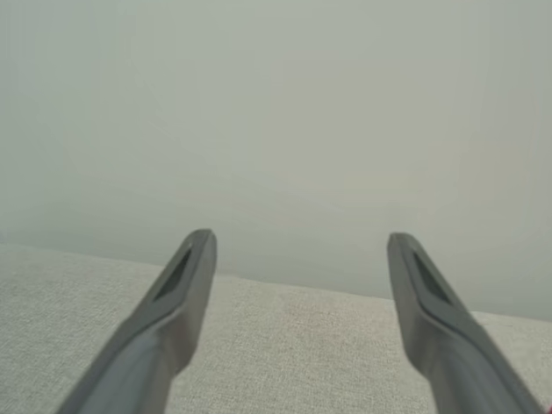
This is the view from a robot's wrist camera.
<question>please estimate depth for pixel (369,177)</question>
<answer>61.1 cm from the camera.</answer>
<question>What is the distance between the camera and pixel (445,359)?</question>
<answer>Roughly 7.5 cm from the viewpoint.</answer>
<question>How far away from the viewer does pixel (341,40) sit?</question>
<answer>Approximately 55.4 cm.</answer>
